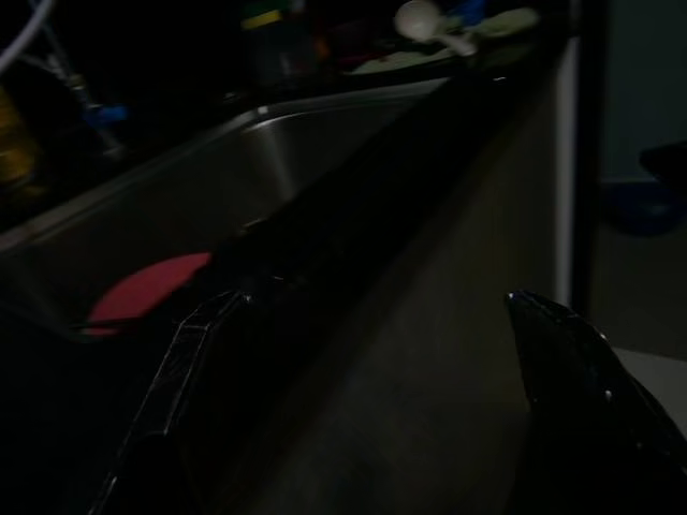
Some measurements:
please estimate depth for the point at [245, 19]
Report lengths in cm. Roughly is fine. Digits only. 84
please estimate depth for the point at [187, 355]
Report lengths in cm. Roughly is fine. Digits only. 8
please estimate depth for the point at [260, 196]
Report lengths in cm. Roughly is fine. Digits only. 77
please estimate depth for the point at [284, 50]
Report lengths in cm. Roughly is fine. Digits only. 87
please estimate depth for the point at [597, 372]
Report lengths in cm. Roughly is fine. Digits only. 7
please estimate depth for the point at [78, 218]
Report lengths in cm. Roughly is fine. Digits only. 56
